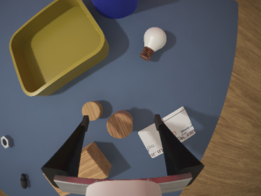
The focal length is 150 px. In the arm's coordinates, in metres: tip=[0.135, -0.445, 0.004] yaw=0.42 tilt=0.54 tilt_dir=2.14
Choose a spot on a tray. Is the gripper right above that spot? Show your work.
Tray: at (56, 46)
Where the gripper would land: (122, 115)
Offset right in the image ≈ -0.122 m
Offset up in the image ≈ 0.118 m
Image right, in the arm's axes = (cos(yaw), sin(yaw)) = (cos(0.42), sin(0.42)) = (0.913, 0.408)
Image up, in the arm's axes = (-sin(yaw), cos(yaw)) = (-0.408, 0.913)
Move = offset right × image right + offset up × image up = -0.122 × (0.913, 0.408) + 0.118 × (-0.408, 0.913) = (-0.160, 0.058) m
Goal = tip + move = (0.135, -0.445) + (-0.160, 0.058) = (-0.025, -0.387) m
Length of the move = √((-0.160)² + 0.058²) = 0.170 m
Lined up (within 0.02 m)? 0.170 ≥ 0.02, so no
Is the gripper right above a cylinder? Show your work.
Cylinder: at (120, 124)
Where the gripper would land: (122, 115)
Offset right in the image ≈ -0.004 m
Offset up in the image ≈ -0.011 m
Image right, in the arm's axes = (cos(yaw), sin(yaw)) = (cos(0.42), sin(0.42)) = (0.913, 0.408)
Image up, in the arm's axes = (-sin(yaw), cos(yaw)) = (-0.408, 0.913)
Move = offset right × image right + offset up × image up = -0.004 × (0.913, 0.408) + (-0.011) × (-0.408, 0.913) = (0.001, -0.012) m
Goal = tip + move = (0.135, -0.445) + (0.001, -0.012) = (0.136, -0.457) m
Length of the move = √(0.001² + (-0.012)²) = 0.012 m
Lined up (within 0.02 m)? 0.012 < 0.02, so yes
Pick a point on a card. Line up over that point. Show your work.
Card: at (176, 125)
Where the gripper would land: (122, 115)
Offset right in the image ≈ 0.085 m
Offset up in the image ≈ -0.024 m
Image right, in the arm's axes = (cos(yaw), sin(yaw)) = (cos(0.42), sin(0.42)) = (0.913, 0.408)
Image up, in the arm's axes = (-sin(yaw), cos(yaw)) = (-0.408, 0.913)
Move = offset right × image right + offset up × image up = 0.085 × (0.913, 0.408) + (-0.024) × (-0.408, 0.913) = (0.087, 0.013) m
Goal = tip + move = (0.135, -0.445) + (0.087, 0.013) = (0.222, -0.432) m
Length of the move = √(0.087² + 0.013²) = 0.088 m
Lined up already (within 0.02 m)? 0.088 ≥ 0.02, so no
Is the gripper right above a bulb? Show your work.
Bulb: at (152, 42)
Where the gripper would land: (122, 115)
Offset right in the image ≈ 0.045 m
Offset up in the image ≈ 0.103 m
Image right, in the arm's axes = (cos(yaw), sin(yaw)) = (cos(0.42), sin(0.42)) = (0.913, 0.408)
Image up, in the arm's axes = (-sin(yaw), cos(yaw)) = (-0.408, 0.913)
Move = offset right × image right + offset up × image up = 0.045 × (0.913, 0.408) + 0.103 × (-0.408, 0.913) = (-0.001, 0.112) m
Goal = tip + move = (0.135, -0.445) + (-0.001, 0.112) = (0.134, -0.333) m
Length of the move = √((-0.001)² + 0.112²) = 0.112 m
Lined up (within 0.02 m)? 0.112 ≥ 0.02, so no
